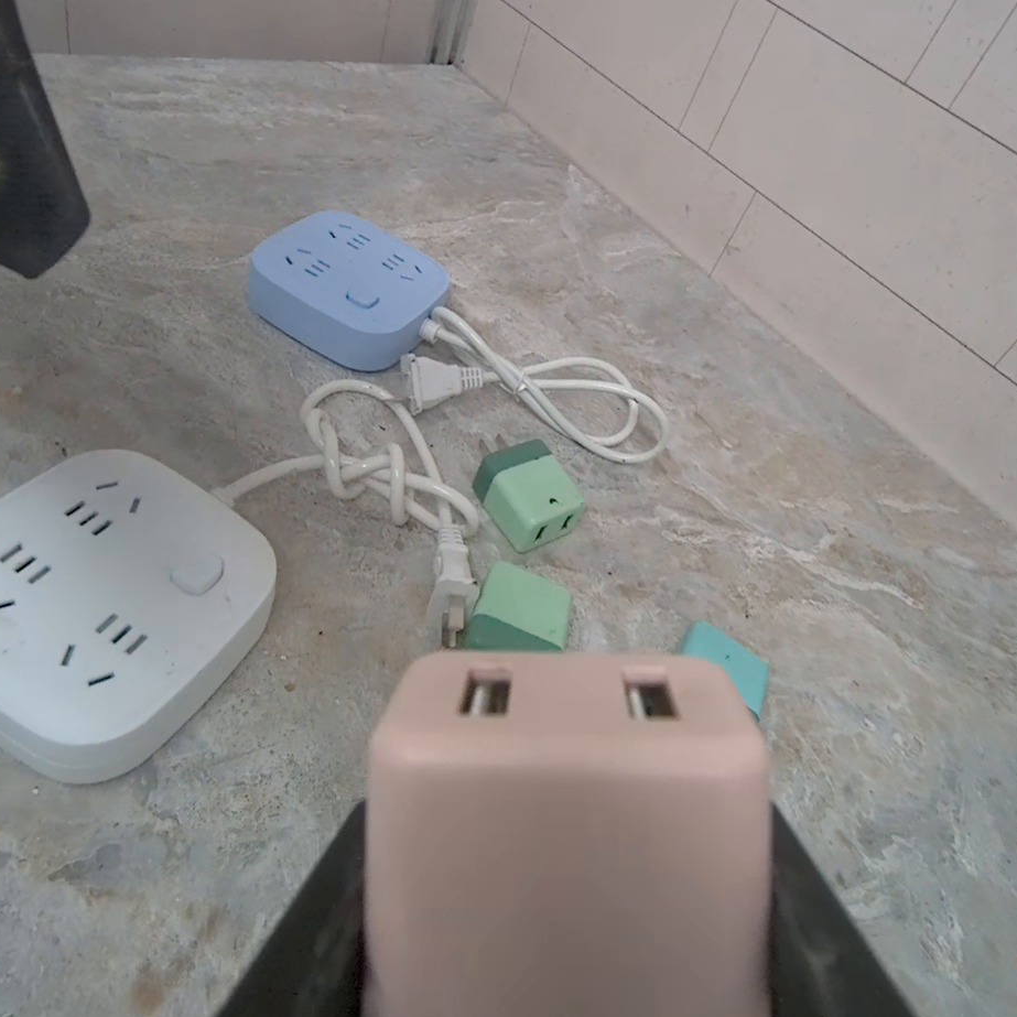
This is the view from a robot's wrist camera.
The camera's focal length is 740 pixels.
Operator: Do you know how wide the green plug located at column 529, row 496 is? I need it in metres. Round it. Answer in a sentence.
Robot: To fit around the green plug located at column 529, row 496, the fingers should spread 0.04 m.
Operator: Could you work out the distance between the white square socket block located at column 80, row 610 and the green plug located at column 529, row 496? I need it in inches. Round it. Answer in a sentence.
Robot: The real-world distance between the white square socket block located at column 80, row 610 and the green plug located at column 529, row 496 is approximately 7 in.
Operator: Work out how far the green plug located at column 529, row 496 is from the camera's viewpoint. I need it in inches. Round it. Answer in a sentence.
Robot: The camera is separated from the green plug located at column 529, row 496 by 14 in.
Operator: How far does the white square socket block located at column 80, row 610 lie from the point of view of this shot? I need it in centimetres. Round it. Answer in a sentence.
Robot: The white square socket block located at column 80, row 610 has a depth from the camera of 25 cm.
